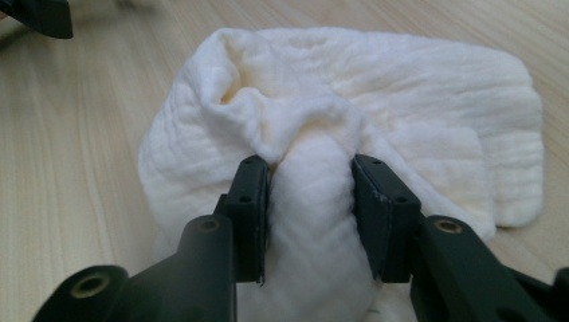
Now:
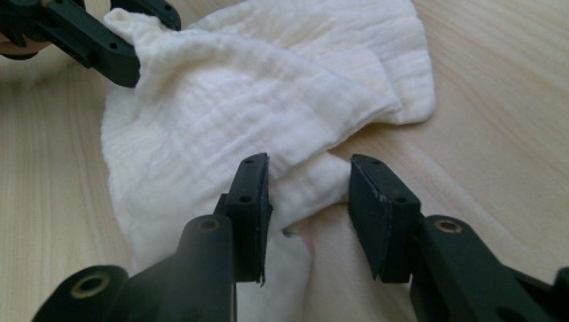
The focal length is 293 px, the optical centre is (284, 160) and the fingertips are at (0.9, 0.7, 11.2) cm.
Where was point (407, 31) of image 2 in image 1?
[518, 106]
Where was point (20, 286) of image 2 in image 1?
out of view
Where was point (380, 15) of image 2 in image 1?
[485, 79]
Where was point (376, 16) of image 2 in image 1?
[480, 80]
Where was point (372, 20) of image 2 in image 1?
[474, 85]
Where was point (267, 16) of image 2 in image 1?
[342, 51]
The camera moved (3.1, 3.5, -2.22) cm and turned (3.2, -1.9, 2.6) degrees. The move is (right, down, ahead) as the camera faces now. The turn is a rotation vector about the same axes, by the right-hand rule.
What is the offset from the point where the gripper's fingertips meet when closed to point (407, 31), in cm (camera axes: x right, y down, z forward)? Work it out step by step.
Same point in image 1: (518, 106)
Lens distortion: small
With the camera's turn undone = (518, 106) rotated by (-3.2, 1.9, -2.6) degrees = (530, 111)
Parallax in x = 530 - 407 = 123 px
Pixels from centre = 530 - 284 = 246 px
Depth = (focal length × move right - pixels from centre × move ahead) / parallax = (293 × 3.1 - 246 × (-2.22)) / 123 = (908.3 - (-546.12)) / 123 = 1454.42 / 123 = 11.8 cm
Right of the camera = (x - centre x) × depth / focal length = (407 - 284) × 11.8 / 293 = 5.0 cm
Down from the camera = (y - centre y) × depth / focal length = (31 - 160) × 11.8 / 293 = -5.2 cm
From the fingertips = (right, down, depth) - fingertips = (5.0, -5.2, 11.8) - (0.9, 0.7, 11.2) = (4.1, -5.9, 0.6) cm
Between the fingers? no
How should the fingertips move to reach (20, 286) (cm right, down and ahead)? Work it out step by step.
Same point in image 1: out of view, so can't triangulate
Depth ≈ 13.9 cm
Right of the camera = (x - centre x) × depth / focal length = (20 - 284) × 13.9 / 293 = -12.5 cm
Down from the camera = (y - centre y) × depth / focal length = (286 - 160) × 13.9 / 293 = 6.0 cm
From the fingertips = (right, down, depth) - fingertips = (-12.5, 6.0, 13.9) - (0.9, 0.7, 11.2) = (-13.4, 5.3, 2.7) cm
Between the fingers? no
